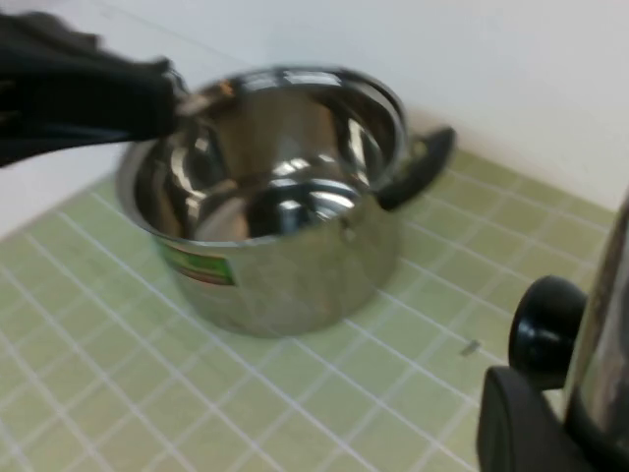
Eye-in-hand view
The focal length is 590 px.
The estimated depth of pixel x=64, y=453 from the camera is 445 mm.
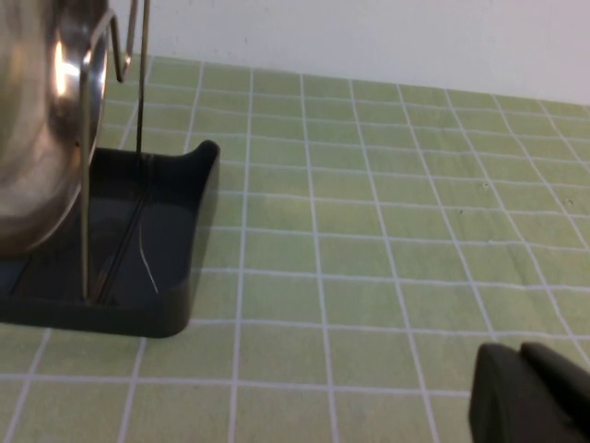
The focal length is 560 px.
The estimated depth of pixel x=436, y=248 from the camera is 409 mm.
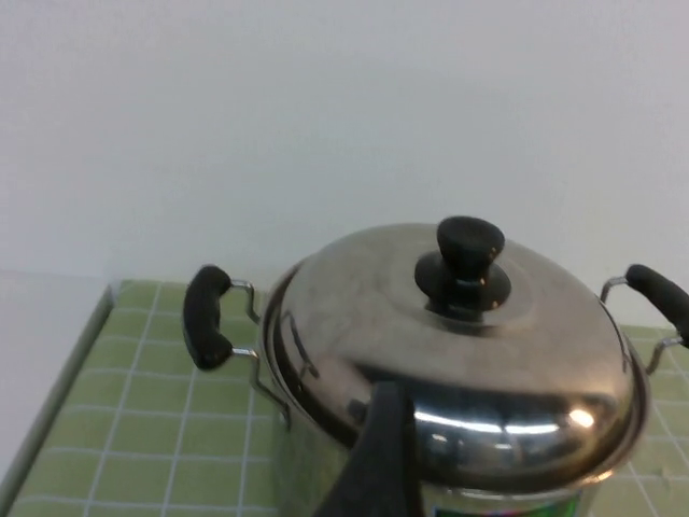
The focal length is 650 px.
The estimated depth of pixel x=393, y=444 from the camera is 88 mm.
